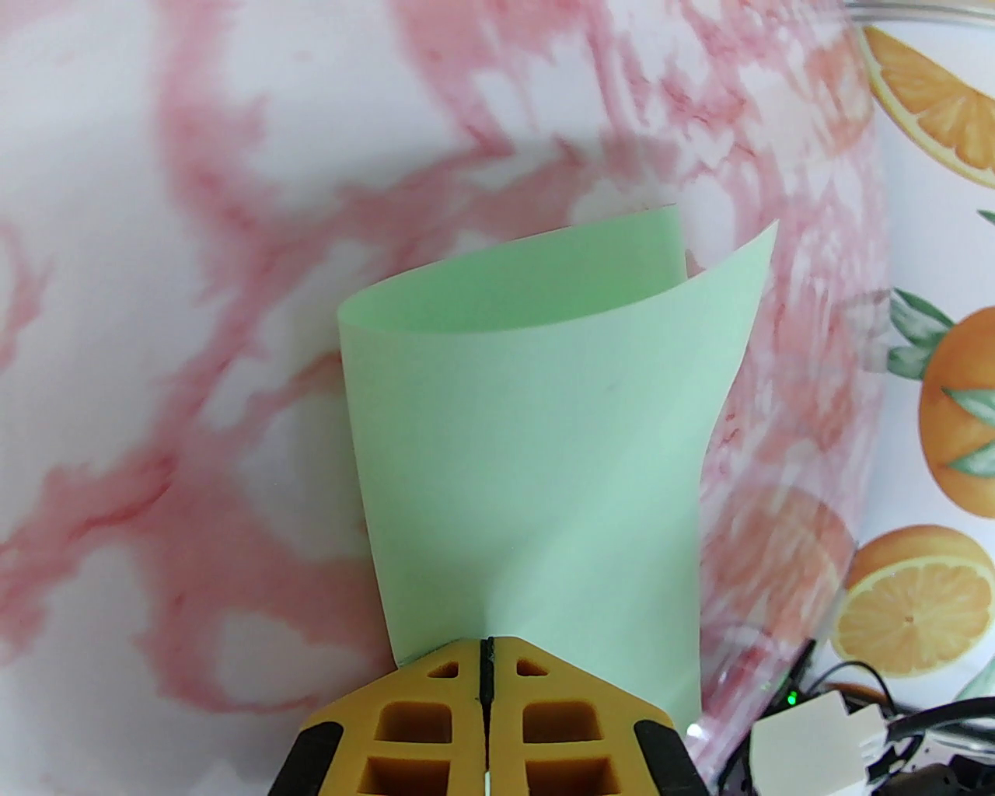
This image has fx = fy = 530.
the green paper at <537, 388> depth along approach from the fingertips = 0.7 inches
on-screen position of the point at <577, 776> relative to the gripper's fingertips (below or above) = below
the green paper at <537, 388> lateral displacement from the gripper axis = right by 0.6 inches
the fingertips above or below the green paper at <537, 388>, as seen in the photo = below
